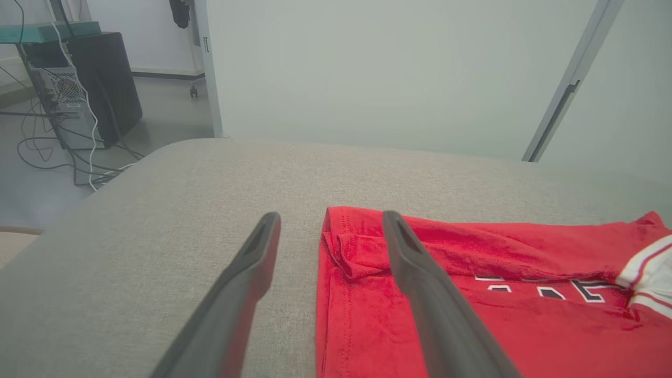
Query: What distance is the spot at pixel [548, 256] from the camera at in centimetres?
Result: 25 centimeters.
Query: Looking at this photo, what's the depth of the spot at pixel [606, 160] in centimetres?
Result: 81 centimeters.
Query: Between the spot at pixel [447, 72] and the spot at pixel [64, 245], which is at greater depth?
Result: The spot at pixel [447, 72].
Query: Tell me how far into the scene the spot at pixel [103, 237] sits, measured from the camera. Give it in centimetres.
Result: 26 centimeters.
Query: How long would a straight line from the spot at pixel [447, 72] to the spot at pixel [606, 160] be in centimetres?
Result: 66 centimeters.
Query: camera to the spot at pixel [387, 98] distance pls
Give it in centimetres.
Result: 69 centimeters.
